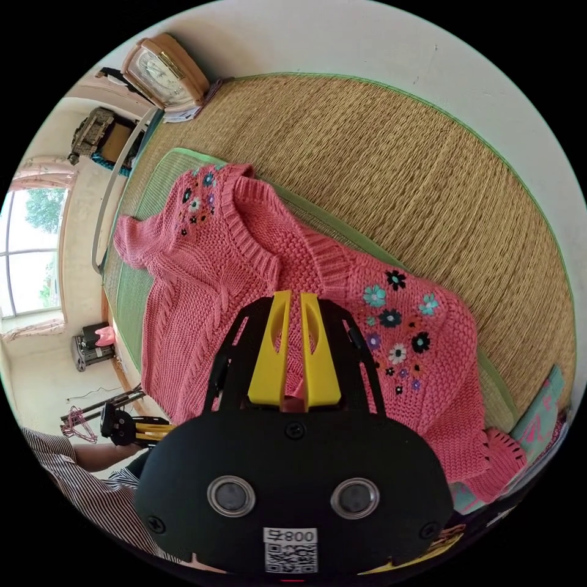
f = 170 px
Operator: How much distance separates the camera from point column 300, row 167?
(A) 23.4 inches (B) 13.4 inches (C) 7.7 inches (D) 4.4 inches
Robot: C
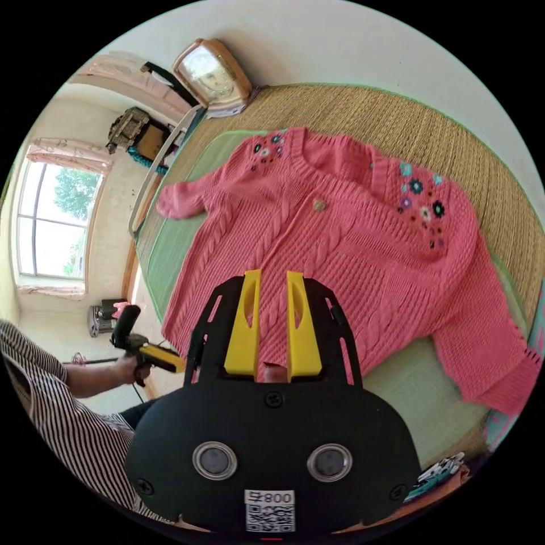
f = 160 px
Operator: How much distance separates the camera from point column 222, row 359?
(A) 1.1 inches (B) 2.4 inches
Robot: B
